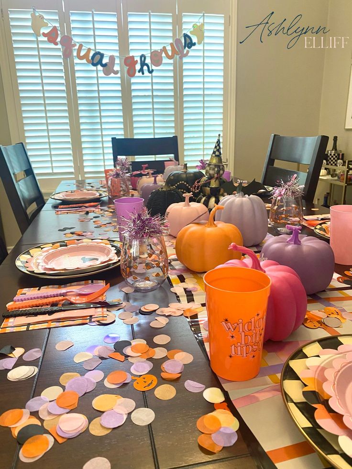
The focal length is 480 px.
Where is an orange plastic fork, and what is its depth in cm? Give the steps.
Pixel: (57, 299)
Edge pixels: (7, 307), (109, 287)
Size in the image = √((109 − 7)² + (307 − 287)²) = 104 px
Physical size ≈ 17.1 cm
Distance = focal length × physical size ÷ size in the image = 480 × 17.1 ÷ 104 = 78.9 cm
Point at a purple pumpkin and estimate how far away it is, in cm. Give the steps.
Pixel: (302, 258)
Edge pixels: (271, 238), (331, 277)
Size in the image = √((331 − 271)² + (277 − 238)²) = 72 px
Physical size ≈ 11.9 cm
Distance = focal length × physical size ÷ size in the image = 480 × 11.9 ÷ 72 = 79.3 cm
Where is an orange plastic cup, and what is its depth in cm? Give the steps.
Pixel: (236, 320)
Edge pixels: (236, 267), (236, 380)
Size in the image = 380 − 267 = 113 px
Physical size ≈ 14.1 cm
Distance = focal length × physical size ÷ size in the image = 480 × 14.1 ÷ 113 = 59.9 cm
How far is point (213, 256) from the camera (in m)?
0.893
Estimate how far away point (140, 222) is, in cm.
82.2
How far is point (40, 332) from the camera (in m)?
0.719
